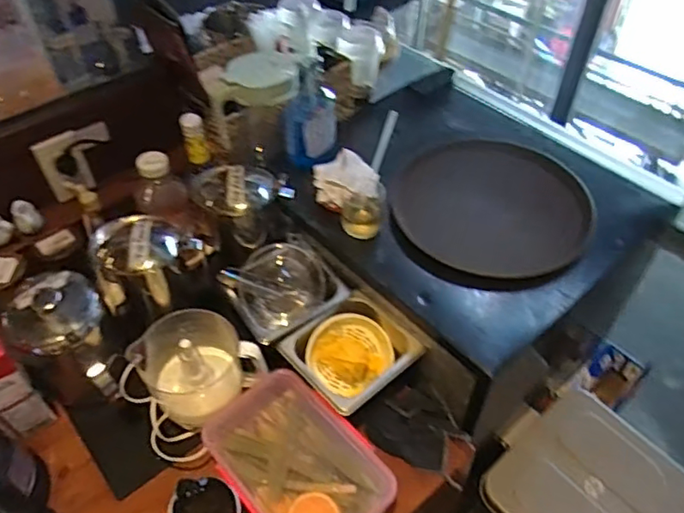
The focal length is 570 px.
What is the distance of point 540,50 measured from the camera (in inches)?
86.73

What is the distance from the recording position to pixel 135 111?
1.035m

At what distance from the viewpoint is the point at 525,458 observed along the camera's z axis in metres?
1.103

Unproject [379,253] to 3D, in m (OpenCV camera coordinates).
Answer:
(0.065, -0.005, 0.984)

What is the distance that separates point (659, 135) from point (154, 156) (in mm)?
1850

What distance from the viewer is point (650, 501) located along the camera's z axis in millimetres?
1028

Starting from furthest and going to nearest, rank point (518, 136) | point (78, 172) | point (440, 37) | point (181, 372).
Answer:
point (440, 37) > point (518, 136) > point (78, 172) > point (181, 372)

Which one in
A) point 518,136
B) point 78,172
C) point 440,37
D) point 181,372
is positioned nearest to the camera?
point 181,372

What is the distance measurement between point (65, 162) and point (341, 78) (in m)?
0.535

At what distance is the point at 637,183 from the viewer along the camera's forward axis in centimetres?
107.4

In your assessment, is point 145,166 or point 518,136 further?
point 518,136

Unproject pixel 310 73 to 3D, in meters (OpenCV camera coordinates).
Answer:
(-0.055, -0.317, 0.989)

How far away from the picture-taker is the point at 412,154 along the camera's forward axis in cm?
107.4

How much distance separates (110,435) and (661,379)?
5.096 ft

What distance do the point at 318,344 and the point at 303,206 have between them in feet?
0.838

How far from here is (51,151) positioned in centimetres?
95.6

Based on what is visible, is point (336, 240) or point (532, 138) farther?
point (532, 138)

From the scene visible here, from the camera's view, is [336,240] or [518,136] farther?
[518,136]

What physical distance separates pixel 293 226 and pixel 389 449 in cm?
40.9

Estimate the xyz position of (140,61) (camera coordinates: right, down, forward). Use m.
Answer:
(-0.353, -0.341, 0.999)

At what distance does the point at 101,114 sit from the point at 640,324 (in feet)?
5.403

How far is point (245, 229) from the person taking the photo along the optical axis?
0.970 metres

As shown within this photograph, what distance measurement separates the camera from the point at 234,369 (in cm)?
84.4
